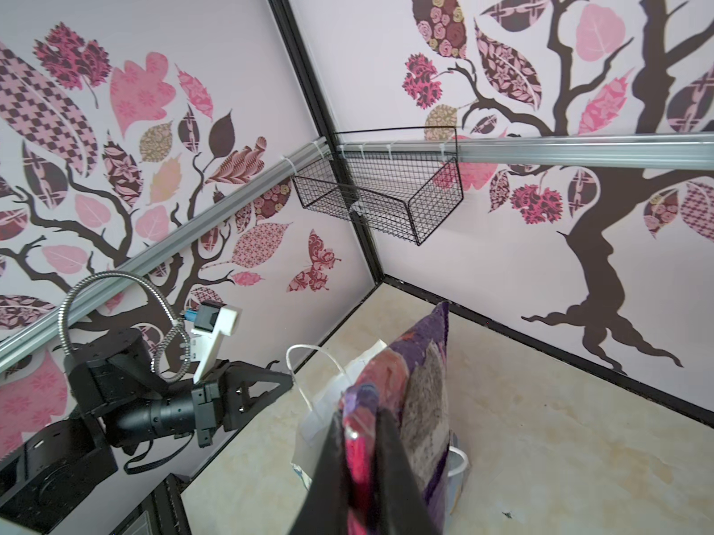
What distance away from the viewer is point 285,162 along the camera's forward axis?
699 millimetres

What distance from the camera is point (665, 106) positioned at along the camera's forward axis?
13.10 inches

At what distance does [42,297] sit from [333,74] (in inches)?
26.29

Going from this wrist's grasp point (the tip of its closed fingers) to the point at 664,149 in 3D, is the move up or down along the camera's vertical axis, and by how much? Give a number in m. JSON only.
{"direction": "up", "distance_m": 0.173}

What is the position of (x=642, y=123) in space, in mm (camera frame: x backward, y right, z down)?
(-355, 352, -166)

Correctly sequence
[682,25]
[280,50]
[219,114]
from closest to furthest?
[682,25] → [219,114] → [280,50]

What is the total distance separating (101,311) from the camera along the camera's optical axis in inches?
22.58

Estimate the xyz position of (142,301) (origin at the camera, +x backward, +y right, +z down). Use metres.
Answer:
(-0.613, -0.429, 0.063)

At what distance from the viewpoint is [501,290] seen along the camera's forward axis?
0.696m

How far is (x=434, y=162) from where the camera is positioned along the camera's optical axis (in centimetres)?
59.9

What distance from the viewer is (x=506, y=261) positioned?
0.639 m

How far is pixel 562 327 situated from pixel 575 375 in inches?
3.54

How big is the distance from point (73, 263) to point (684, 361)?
3.433 feet

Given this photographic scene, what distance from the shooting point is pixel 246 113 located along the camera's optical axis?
2.104ft

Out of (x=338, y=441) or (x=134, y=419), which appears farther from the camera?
(x=134, y=419)

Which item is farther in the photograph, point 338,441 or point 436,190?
point 436,190

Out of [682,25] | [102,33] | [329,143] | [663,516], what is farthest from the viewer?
[329,143]

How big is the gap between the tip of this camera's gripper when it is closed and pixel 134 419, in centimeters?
37.6

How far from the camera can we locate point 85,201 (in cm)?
51.7

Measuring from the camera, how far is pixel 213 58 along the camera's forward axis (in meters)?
0.575

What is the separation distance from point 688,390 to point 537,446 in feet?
0.881

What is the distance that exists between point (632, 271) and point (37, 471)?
783mm

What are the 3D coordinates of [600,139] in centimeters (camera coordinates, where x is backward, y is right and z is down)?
(-37.9, 31.8, -15.6)

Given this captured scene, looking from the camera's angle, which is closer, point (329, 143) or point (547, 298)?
point (547, 298)

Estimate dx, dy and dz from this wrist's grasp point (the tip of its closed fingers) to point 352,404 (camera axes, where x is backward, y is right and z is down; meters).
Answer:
(0.008, -0.002, -0.010)

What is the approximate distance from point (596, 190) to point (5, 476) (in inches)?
30.61

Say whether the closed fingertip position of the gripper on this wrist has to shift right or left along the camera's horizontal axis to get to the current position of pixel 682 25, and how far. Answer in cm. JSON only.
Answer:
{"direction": "right", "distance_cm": 33.3}
